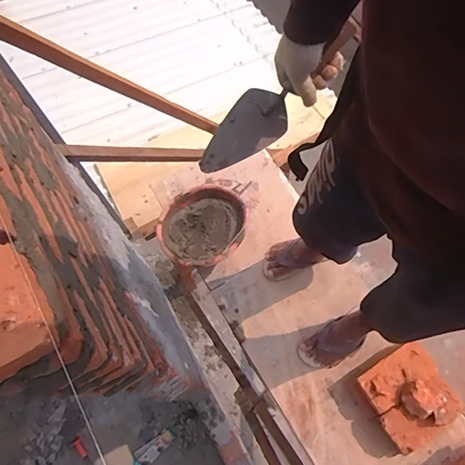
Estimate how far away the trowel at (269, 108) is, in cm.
65.2
